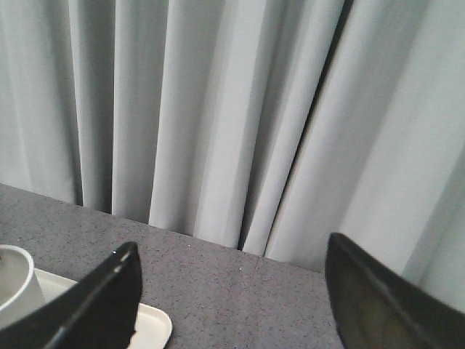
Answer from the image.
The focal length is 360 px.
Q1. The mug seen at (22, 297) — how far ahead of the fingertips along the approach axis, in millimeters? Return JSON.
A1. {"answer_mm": 176}

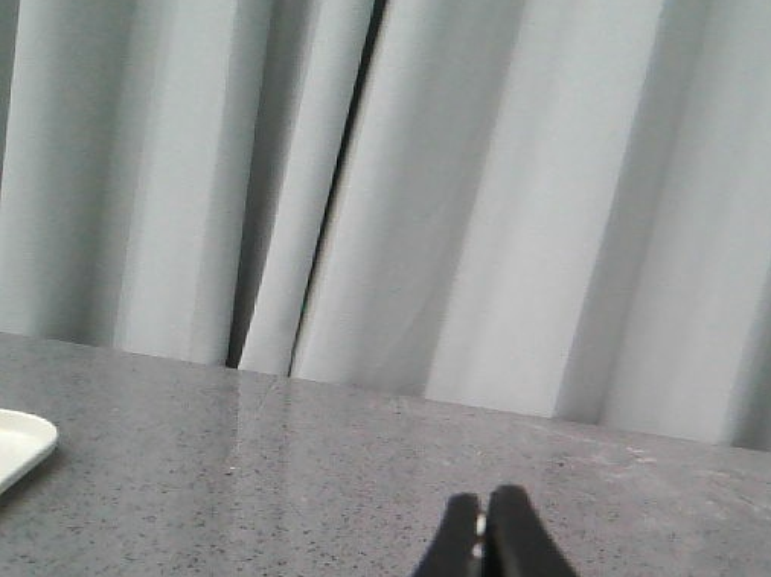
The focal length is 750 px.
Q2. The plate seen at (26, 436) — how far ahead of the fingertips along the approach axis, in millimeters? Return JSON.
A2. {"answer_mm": 272}

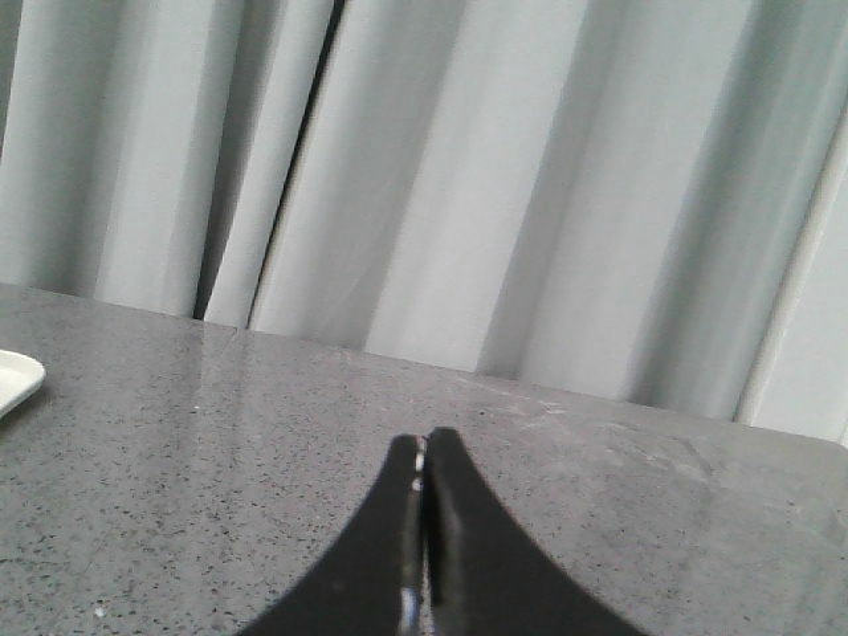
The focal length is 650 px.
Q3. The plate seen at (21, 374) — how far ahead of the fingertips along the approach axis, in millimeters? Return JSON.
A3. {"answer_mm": 271}

